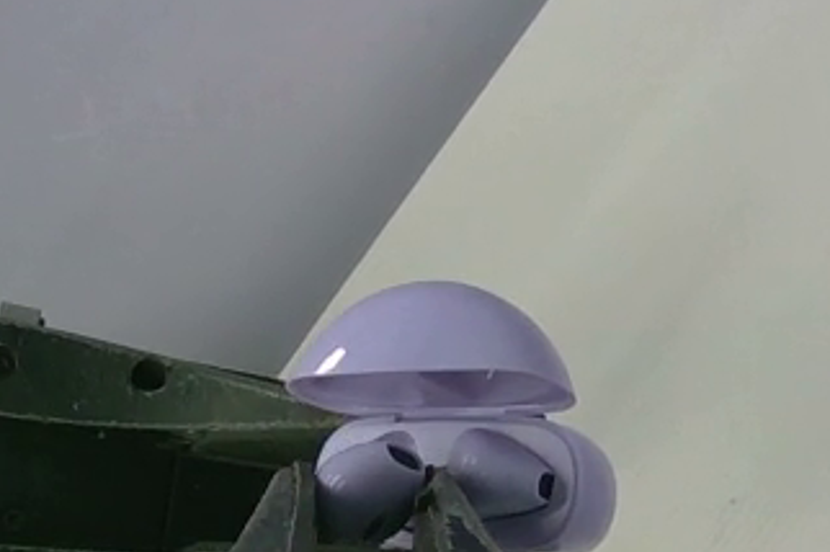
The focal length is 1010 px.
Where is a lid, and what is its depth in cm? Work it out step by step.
Position in the image: (421, 344)
Edge pixels: (307, 349), (552, 345)
Span in pixels = √((552 - 307)² + (349 - 345)²) = 245 px
Real span ≈ 3.7 cm
Distance = focal length × real span / span in pixels = 1010 × 3.7 / 245 = 15.3 cm
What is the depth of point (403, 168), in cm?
77.7
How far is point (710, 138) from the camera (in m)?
0.566
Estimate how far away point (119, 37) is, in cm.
63.1
